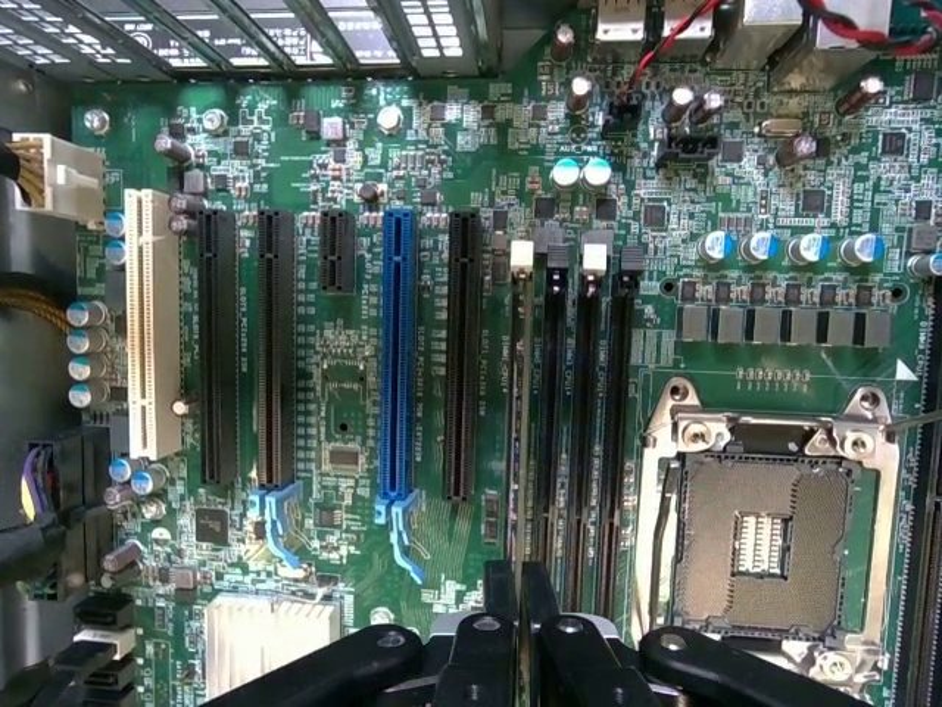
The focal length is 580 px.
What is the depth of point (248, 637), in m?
0.195
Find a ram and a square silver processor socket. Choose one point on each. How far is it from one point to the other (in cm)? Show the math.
Ram: at (521, 413), depth ≈ 18.5 cm
Square silver processor socket: at (766, 530), depth ≈ 18.2 cm
Gap across the image ≈ 8.6 cm
Depth gap = 18.5 - 18.2 = 0.3 cm
Straight-line distance = √(gap across the image² + depth gap²) = √(8.6² + 0.3²) = 8.6 cm
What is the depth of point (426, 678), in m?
0.090
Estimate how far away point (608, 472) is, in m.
0.184
